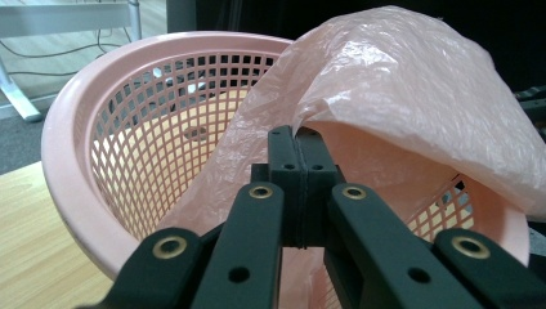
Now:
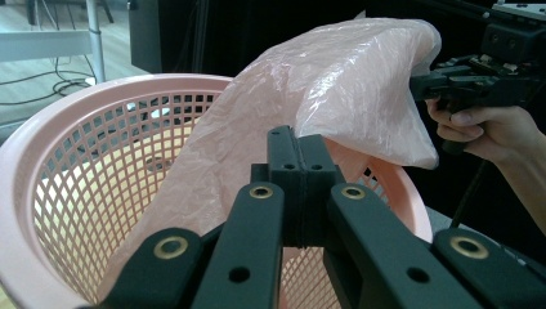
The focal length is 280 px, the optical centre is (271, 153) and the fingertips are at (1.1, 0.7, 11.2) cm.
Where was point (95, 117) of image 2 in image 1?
[135, 79]
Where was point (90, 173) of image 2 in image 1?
[132, 138]
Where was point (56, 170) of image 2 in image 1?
[103, 133]
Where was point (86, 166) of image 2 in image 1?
[128, 132]
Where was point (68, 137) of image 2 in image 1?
[111, 98]
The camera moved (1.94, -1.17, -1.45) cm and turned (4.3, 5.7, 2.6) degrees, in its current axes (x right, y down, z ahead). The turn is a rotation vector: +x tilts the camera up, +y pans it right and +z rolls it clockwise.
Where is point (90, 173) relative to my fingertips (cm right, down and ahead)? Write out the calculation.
Same point in image 1: (132, 138)
Lens distortion: small
Corrected for the turn = (132, 138) rotated by (-4.3, -5.7, -2.6) degrees = (95, 166)
Disparity in y = 166 - 173 = -7 px, too small to triangulate
Depth ~ 23.4 cm
Right of the camera ~ -15.3 cm
Down from the camera ~ 1.6 cm
Offset = (right, down, depth) - fingertips = (-15.3, 1.6, 23.4) - (1.1, 0.7, 11.2) = (-16.4, 0.9, 12.2) cm
Between the fingers? no
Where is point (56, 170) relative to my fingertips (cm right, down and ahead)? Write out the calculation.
Same point in image 1: (103, 133)
Lens distortion: small
Corrected for the turn = (103, 133) rotated by (-4.3, -5.7, -2.6) degrees = (63, 162)
Disparity in y = 162 - 170 = -8 px, too small to triangulate
Depth ~ 17.8 cm
Right of the camera ~ -13.9 cm
Down from the camera ~ 1.1 cm
Offset = (right, down, depth) - fingertips = (-13.9, 1.1, 17.8) - (1.1, 0.7, 11.2) = (-15.0, 0.4, 6.6) cm
Between the fingers? no
